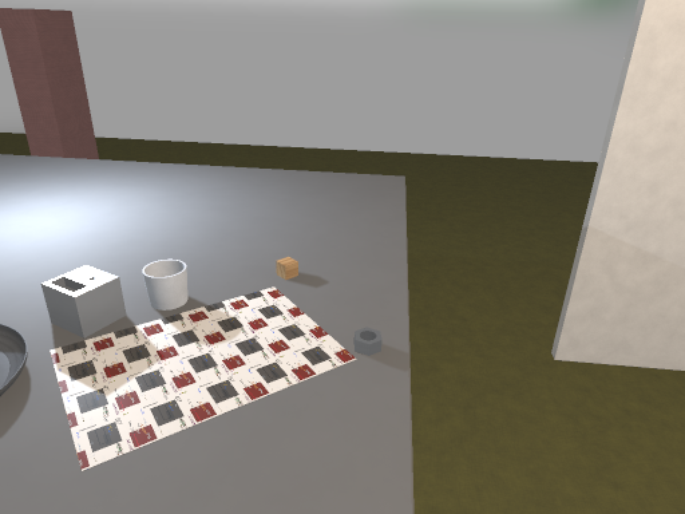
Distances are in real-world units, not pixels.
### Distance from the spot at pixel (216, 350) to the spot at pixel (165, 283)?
Approximately 5 inches

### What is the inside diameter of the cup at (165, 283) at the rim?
Approximately 2 inches

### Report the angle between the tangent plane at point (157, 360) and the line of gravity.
Approximately 90 deg

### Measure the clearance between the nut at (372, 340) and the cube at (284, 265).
Approximately 8 inches

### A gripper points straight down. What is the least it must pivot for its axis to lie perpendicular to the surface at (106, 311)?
Approximately 90 deg

